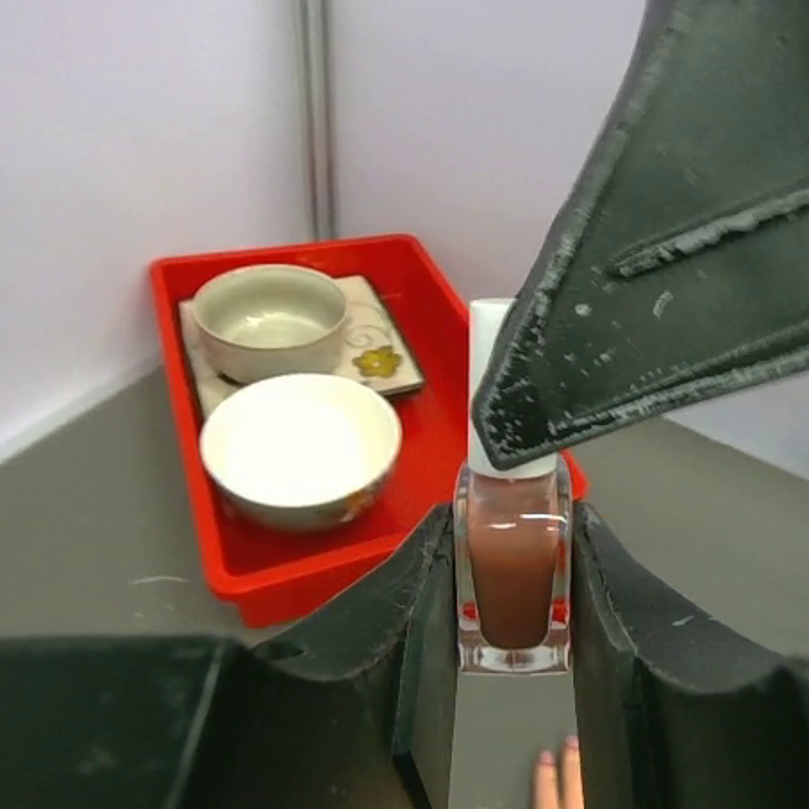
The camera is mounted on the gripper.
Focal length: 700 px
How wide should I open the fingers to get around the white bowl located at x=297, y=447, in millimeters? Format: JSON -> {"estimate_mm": 152}
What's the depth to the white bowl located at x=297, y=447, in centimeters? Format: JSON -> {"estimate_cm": 57.8}
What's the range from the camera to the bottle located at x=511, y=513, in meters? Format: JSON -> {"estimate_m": 0.121}
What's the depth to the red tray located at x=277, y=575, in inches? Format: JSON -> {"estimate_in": 18.5}
